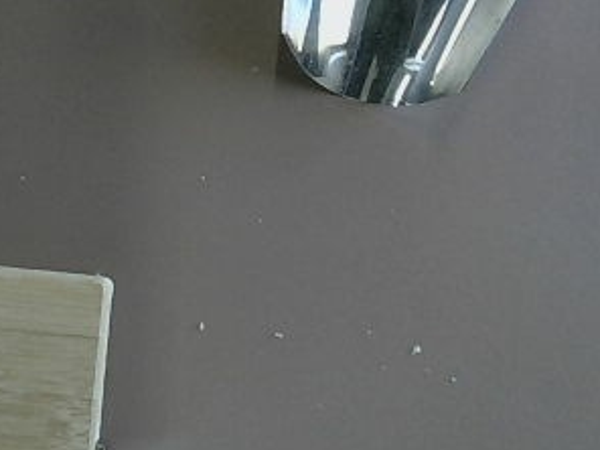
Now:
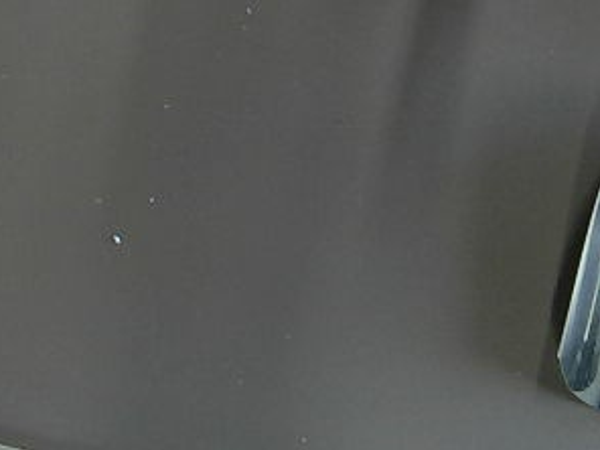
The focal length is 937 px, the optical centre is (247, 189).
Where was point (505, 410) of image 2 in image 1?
[242, 112]
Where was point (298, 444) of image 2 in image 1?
[16, 183]
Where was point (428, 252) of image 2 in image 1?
out of view
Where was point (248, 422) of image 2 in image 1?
out of view
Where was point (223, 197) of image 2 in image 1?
out of view
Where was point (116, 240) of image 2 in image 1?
out of view
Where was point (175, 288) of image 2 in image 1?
out of view
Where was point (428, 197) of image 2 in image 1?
out of view
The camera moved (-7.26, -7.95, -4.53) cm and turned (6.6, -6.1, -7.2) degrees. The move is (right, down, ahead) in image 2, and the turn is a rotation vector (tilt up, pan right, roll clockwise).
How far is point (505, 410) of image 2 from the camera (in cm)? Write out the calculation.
Match in image 1: (242, 112)
Lens distortion: small
Without the rotation = (242, 112) rotated by (-6.6, 6.1, 7.2) degrees = (345, 226)
Parallax in y = 226 − 410 = -184 px
Pixels from centre = 226 − 189 = 37 px
Depth = (focal length × move down − pixels from centre × move ahead) ÷ parallax = (937 × (-7.95) − 37 × (-4.53)) ÷ (-184) = (-7449.15 − (-167.61)) ÷ (-184) = -7281.54 ÷ (-184) = 39.6 cm
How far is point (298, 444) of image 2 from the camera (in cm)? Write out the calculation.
Match in image 1: (16, 183)
Lens distortion: small
Without the rotation = (16, 183) rotated by (-6.6, 6.1, 7.2) degrees = (114, 268)
Parallax in x = 114 − 298 = -184 px
Pixels from centre = 114 − 247 = -133 px
Depth = (focal length × move right − pixels from centre × move ahead) ÷ parallax = (937 × (-7.26) − (-133) × (-4.53)) ÷ (-184) = (-6802.62 − 602.49) ÷ (-184) = -7405.11 ÷ (-184) = 40.2 cm
